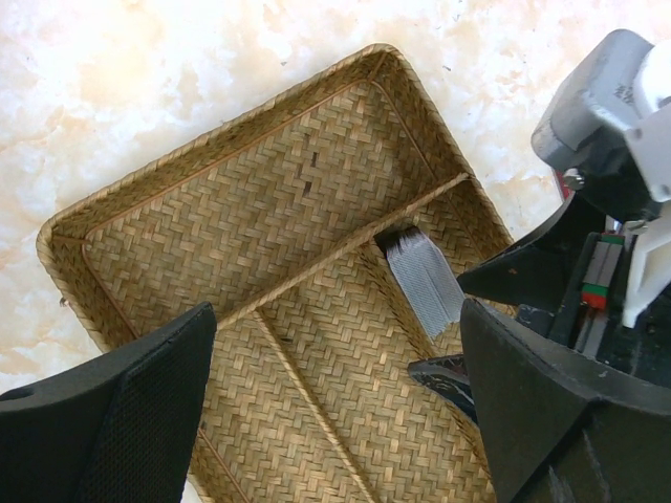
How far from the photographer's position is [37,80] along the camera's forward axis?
31.5 cm

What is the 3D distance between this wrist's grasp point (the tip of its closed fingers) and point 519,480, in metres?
0.07

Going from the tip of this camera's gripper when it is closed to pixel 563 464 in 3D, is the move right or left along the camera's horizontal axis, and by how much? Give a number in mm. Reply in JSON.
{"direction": "right", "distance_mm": 39}

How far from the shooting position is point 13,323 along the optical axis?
31.0 centimetres

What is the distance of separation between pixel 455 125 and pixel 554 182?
0.316ft

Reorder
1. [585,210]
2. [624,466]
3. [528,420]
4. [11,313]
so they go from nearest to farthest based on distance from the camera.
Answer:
[624,466], [528,420], [585,210], [11,313]

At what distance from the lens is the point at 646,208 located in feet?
0.44

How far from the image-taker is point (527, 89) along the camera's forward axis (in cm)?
36.8

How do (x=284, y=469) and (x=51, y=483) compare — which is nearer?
(x=51, y=483)

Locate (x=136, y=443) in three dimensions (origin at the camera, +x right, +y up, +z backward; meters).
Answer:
(-0.038, -0.037, -0.086)

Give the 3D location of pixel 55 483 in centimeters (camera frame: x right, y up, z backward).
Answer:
(-3.9, -3.3, -6.3)

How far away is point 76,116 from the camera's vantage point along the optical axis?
318 mm

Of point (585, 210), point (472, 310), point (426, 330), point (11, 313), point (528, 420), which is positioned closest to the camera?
point (528, 420)

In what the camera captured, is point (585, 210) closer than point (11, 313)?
Yes

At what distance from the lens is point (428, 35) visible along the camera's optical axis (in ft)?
1.17

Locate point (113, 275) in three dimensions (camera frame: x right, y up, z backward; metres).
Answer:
(-0.156, -0.017, -0.319)

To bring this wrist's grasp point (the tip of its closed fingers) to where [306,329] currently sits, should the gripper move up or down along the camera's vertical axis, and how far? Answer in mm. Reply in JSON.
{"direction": "down", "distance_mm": 39}

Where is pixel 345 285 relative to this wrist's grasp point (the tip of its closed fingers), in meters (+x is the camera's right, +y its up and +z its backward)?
(0.006, -0.006, -0.193)

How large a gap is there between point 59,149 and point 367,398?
11.25 inches

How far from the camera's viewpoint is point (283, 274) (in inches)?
13.24

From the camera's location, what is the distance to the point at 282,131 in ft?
1.10

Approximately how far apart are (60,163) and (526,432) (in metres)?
0.34

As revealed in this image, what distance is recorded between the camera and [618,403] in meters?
0.07

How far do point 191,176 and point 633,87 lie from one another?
27.7 centimetres

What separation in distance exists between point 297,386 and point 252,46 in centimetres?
25.4

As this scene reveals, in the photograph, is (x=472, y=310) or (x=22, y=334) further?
(x=22, y=334)

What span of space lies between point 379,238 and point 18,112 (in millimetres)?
263
